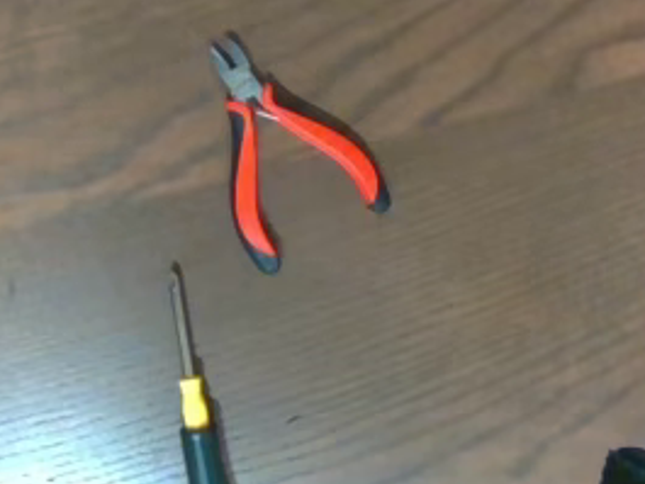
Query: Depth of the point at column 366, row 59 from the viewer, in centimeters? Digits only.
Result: 38.2
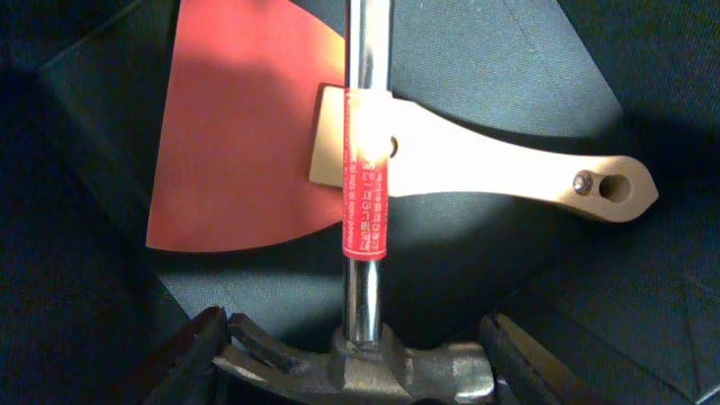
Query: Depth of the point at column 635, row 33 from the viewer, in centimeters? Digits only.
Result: 12.6
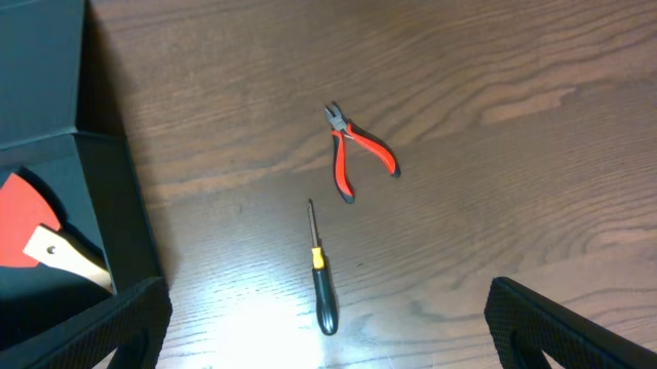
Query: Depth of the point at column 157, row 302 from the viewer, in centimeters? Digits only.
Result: 8.9
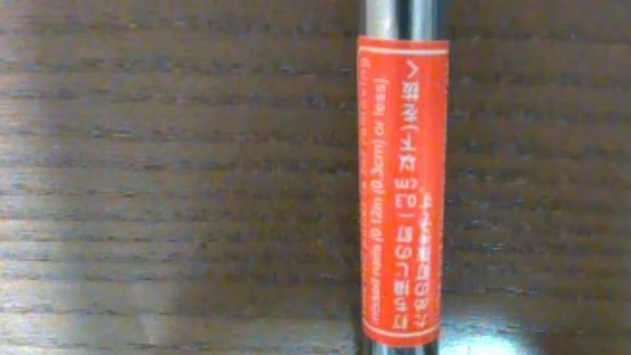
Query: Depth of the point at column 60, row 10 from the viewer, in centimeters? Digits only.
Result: 8.1
